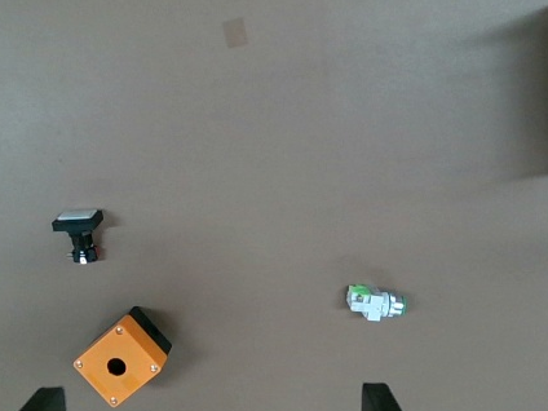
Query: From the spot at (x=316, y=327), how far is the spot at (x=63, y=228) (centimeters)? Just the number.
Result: 32.0
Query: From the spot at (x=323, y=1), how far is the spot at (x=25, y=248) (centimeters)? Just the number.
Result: 45.7
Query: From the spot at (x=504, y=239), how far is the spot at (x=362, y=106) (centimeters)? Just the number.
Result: 22.7
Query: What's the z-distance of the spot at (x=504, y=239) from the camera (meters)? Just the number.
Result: 0.592
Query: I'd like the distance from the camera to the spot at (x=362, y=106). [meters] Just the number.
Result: 0.569
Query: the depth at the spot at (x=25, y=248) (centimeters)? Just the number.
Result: 59.9
